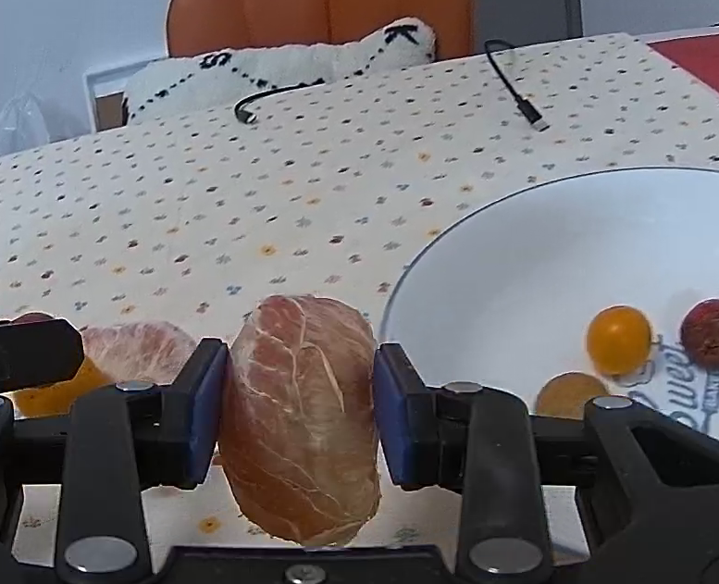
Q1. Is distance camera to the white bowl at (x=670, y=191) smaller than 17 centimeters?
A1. nope

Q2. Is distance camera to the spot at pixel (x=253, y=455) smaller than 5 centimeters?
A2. nope

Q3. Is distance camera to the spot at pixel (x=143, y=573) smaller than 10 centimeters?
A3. yep

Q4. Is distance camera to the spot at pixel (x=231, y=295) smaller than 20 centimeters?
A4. nope

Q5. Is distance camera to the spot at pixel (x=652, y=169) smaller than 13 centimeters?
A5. nope

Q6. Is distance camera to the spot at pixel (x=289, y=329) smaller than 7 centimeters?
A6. nope

